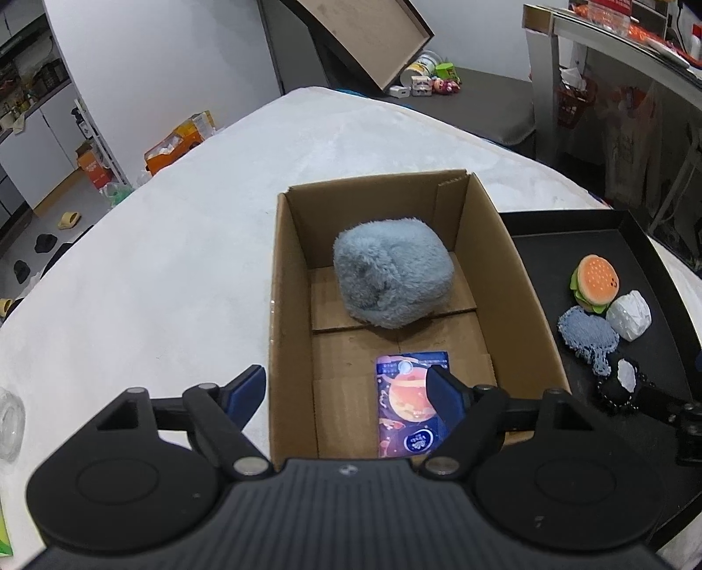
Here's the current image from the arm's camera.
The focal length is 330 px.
- Can you measure pixel <149, 317> to pixel <598, 264>? Use centimetres. A rough figure will do. Digits only.
= 48
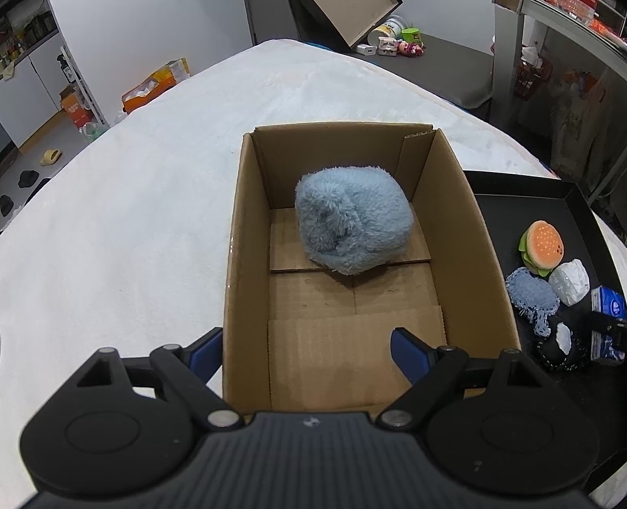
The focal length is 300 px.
- Can you measure pixel <121, 267> to pixel <185, 424>? Use centimetres. A rough figure will do. Digits only.
= 30
